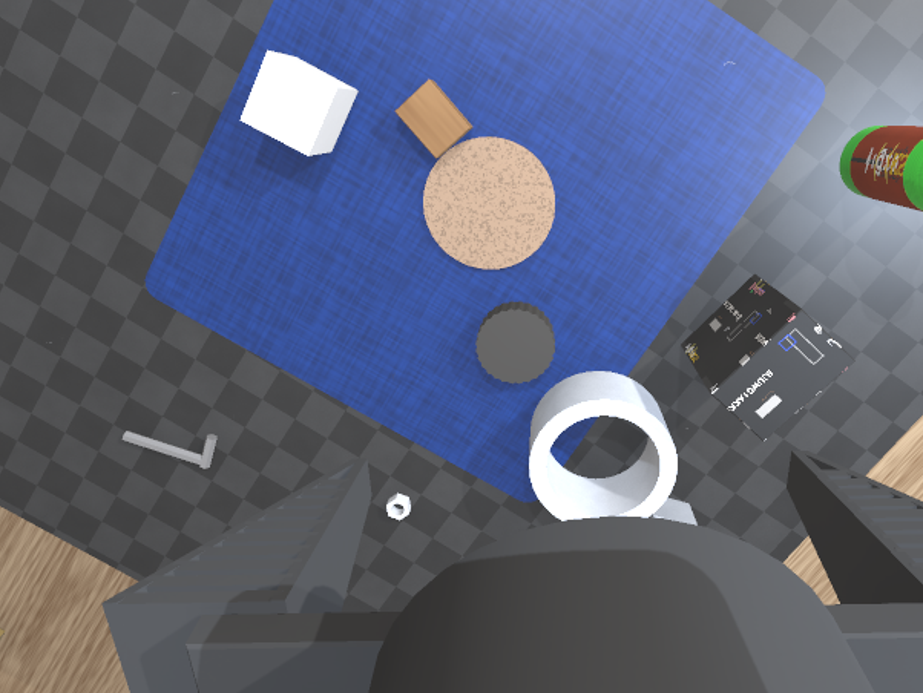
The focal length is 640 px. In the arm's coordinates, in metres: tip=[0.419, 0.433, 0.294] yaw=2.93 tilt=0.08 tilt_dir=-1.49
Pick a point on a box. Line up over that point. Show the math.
Box: at (764, 356)
Where the gripper would land: (554, 234)
Gap right in the image ≈ 0.118 m
Gap up in the image ≈ -0.058 m
Image right, in the arm's axes = (cos(yaw), sin(yaw)) = (cos(2.93), sin(2.93)) = (-0.978, 0.210)
Image up, in the arm's axes = (-sin(yaw), cos(yaw)) = (-0.210, -0.978)
Move = gap right × image right + gap up × image up = 0.118 × (-0.978, 0.210) + (-0.058) × (-0.210, -0.978) = (-0.103, 0.082) m
Target = tip + move = (0.419, 0.433) + (-0.103, 0.082) = (0.316, 0.515) m
Distance to move = √((-0.103)² + 0.082²) = 0.132 m
Lined up before moving (within 0.02 m)? 0.132 ≥ 0.02, so no
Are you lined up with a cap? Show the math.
Cap: at (515, 342)
Where the gripper would land: (554, 234)
Gap right in the image ≈ -0.027 m
Gap up in the image ≈ -0.071 m
Image right, in the arm's axes = (cos(yaw), sin(yaw)) = (cos(2.93), sin(2.93)) = (-0.978, 0.210)
Image up, in the arm's axes = (-sin(yaw), cos(yaw)) = (-0.210, -0.978)
Move = gap right × image right + gap up × image up = -0.027 × (-0.978, 0.210) + (-0.071) × (-0.210, -0.978) = (0.041, 0.064) m
Target = tip + move = (0.419, 0.433) + (0.041, 0.064) = (0.460, 0.497) m
Distance to move = √(0.041² + 0.064²) = 0.076 m
Lined up (within 0.02 m)? 0.076 ≥ 0.02, so no
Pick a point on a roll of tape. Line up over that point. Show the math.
Roll of tape: at (614, 491)
Where the gripper would land: (554, 234)
Gap right in the image ≈ 0.042 m
Gap up in the image ≈ -0.186 m
Image right, in the arm's axes = (cos(yaw), sin(yaw)) = (cos(2.93), sin(2.93)) = (-0.978, 0.210)
Image up, in the arm's axes = (-sin(yaw), cos(yaw)) = (-0.210, -0.978)
Move = gap right × image right + gap up × image up = 0.042 × (-0.978, 0.210) + (-0.186) × (-0.210, -0.978) = (-0.002, 0.191) m
Target = tip + move = (0.419, 0.433) + (-0.002, 0.191) = (0.417, 0.624) m
Distance to move = √((-0.002)² + 0.191²) = 0.191 m
Lined up before moving (within 0.02 m)? 0.191 ≥ 0.02, so no
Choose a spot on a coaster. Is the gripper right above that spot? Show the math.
Coaster: at (489, 203)
Where the gripper would land: (554, 234)
Gap right in the image ≈ -0.042 m
Gap up in the image ≈ 0.022 m
Image right, in the arm's axes = (cos(yaw), sin(yaw)) = (cos(2.93), sin(2.93)) = (-0.978, 0.210)
Image up, in the arm's axes = (-sin(yaw), cos(yaw)) = (-0.210, -0.978)
Move = gap right × image right + gap up × image up = -0.042 × (-0.978, 0.210) + 0.022 × (-0.210, -0.978) = (0.036, -0.030) m
Target = tip + move = (0.419, 0.433) + (0.036, -0.030) = (0.455, 0.403) m
Distance to move = √(0.036² + (-0.030)²) = 0.047 m
Lined up (within 0.02 m)? 0.047 ≥ 0.02, so no
